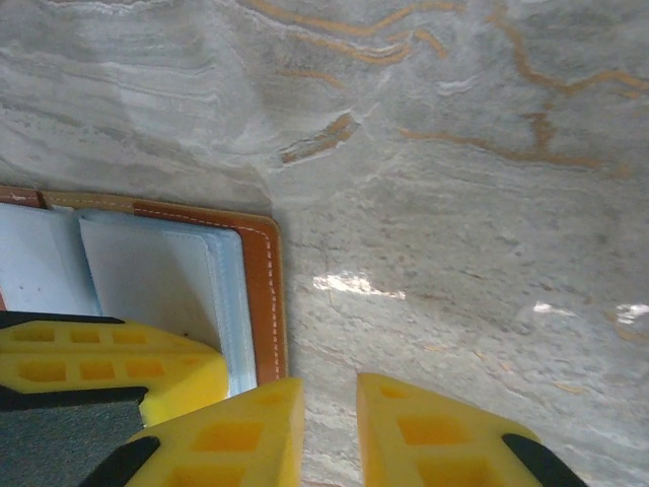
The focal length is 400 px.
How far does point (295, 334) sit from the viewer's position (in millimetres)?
132

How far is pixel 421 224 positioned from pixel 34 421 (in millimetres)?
97

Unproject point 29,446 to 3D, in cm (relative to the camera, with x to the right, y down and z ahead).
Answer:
(-6.2, 4.2, 8.2)

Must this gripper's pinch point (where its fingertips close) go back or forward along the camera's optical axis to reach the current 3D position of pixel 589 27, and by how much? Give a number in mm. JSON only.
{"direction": "back", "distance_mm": 18}

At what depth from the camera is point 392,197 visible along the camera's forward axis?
10.3 centimetres

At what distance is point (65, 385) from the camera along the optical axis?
3.63 inches

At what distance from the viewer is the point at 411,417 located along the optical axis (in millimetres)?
71

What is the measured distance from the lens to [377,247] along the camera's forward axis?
4.30 inches

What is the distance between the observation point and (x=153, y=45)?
114 millimetres

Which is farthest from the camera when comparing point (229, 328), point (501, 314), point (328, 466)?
point (328, 466)

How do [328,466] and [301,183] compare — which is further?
[328,466]

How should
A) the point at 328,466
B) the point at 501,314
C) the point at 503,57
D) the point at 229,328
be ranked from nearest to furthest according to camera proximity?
the point at 503,57, the point at 501,314, the point at 229,328, the point at 328,466

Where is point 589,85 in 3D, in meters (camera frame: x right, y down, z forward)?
(0.053, -0.032, 0.079)

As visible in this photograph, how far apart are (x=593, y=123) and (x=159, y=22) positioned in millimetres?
112

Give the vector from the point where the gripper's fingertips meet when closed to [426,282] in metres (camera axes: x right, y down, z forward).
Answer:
(0.026, -0.025, 0.014)

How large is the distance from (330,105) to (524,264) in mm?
62

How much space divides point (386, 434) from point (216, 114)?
94 millimetres

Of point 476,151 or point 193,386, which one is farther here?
point 193,386

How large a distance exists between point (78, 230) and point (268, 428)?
11.8 centimetres

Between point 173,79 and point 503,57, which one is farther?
point 173,79

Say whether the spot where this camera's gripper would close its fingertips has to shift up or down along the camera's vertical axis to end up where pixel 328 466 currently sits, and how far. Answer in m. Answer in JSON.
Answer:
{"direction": "down", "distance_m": 0.049}

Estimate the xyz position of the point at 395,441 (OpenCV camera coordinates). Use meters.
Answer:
(0.011, 0.031, 0.062)

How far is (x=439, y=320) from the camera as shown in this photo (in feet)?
0.361

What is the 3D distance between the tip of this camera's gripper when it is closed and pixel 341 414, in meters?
0.050

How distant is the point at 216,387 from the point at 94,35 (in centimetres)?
11.5

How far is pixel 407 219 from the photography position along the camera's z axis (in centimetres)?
10.3

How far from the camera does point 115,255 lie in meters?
0.137
